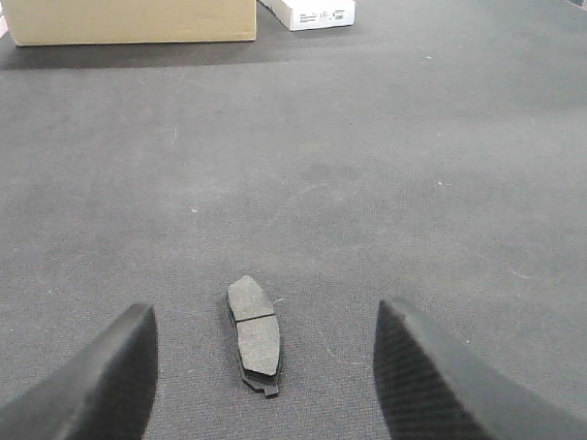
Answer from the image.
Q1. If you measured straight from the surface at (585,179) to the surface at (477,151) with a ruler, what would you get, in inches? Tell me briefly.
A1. Around 4.7 in, point to point.

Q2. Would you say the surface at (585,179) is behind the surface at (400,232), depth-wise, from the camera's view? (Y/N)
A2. Y

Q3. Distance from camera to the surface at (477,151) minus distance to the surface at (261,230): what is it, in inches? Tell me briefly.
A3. 5.4 in, approximately.

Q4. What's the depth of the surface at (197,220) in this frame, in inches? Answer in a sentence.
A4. Its depth is about 20.5 in.

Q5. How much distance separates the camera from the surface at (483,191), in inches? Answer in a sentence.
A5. The depth is 22.6 in.

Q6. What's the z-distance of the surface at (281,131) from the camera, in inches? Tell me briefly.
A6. Somewhere near 26.8 in.

